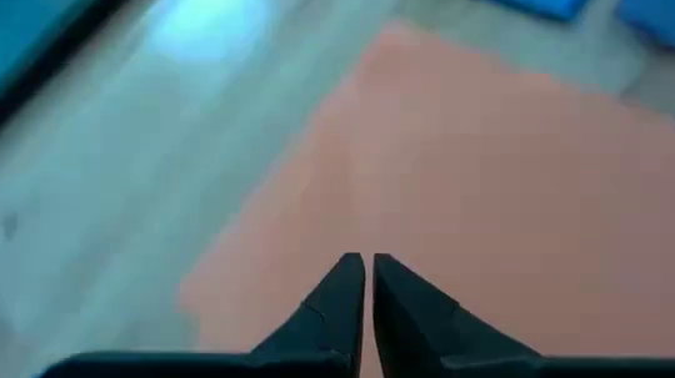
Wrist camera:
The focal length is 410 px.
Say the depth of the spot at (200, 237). 0.252 m.
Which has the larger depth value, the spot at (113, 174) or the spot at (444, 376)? The spot at (113, 174).
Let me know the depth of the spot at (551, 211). 0.214 m.
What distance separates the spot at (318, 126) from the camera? 0.266 m.
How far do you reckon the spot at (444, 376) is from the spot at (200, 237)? 0.222 m.
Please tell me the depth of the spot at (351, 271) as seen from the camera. 0.091 m.
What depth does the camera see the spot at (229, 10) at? 0.331 m.
